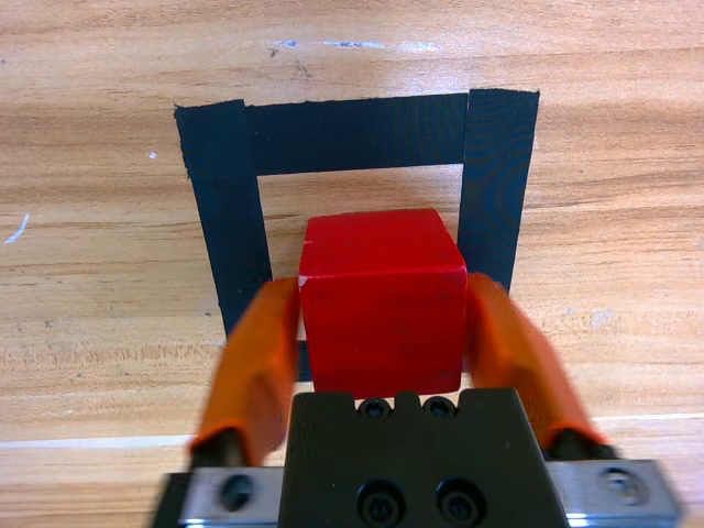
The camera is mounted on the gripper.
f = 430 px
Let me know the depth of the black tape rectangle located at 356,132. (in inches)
About 4.9 inches.
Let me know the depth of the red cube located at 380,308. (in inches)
About 4.3 inches.
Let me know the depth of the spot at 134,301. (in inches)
About 5.9 inches.
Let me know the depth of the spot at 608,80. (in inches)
About 4.7 inches.
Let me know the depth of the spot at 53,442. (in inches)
About 7.2 inches.
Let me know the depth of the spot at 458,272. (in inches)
About 4.1 inches.
